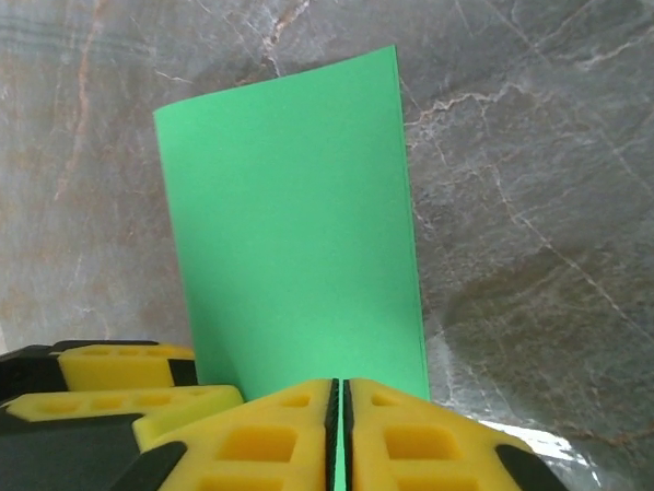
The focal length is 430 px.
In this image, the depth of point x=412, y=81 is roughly 9.4 centimeters.
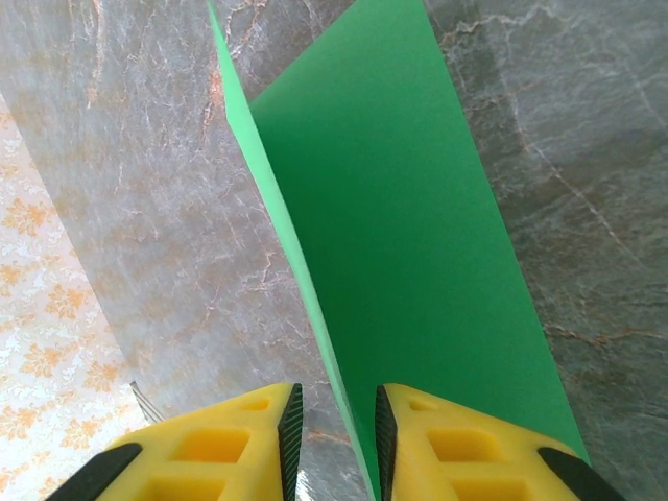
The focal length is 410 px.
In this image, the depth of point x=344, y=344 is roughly 16.0 centimeters.
